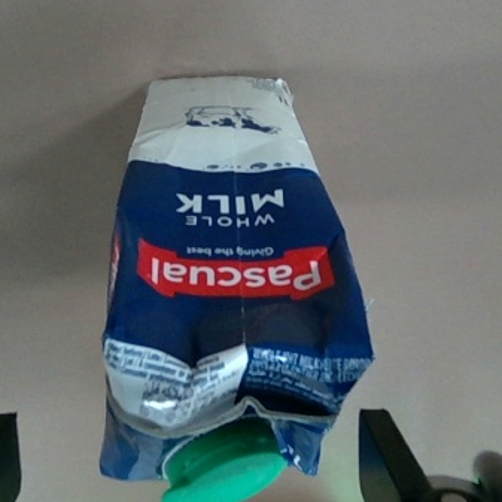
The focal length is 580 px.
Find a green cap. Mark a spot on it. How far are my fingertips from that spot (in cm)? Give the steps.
Where the fingertips would meet: at (189, 420), depth ≈ 16.4 cm
Green cap: at (231, 462), depth ≈ 14.4 cm
Ahead = object depth - fingertip depth = 14.4 - 16.4 = -2.0 cm
Right of the fingertips ≈ 1.2 cm
Down from the fingertips ≈ 0.3 cm
Straight-line distance = √(ahead² + right² + down²) = √((-2.0)² + 1.2² + 0.3²) = 2.4 cm
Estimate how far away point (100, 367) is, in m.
0.393
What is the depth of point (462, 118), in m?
0.323
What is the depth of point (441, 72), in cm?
30.9
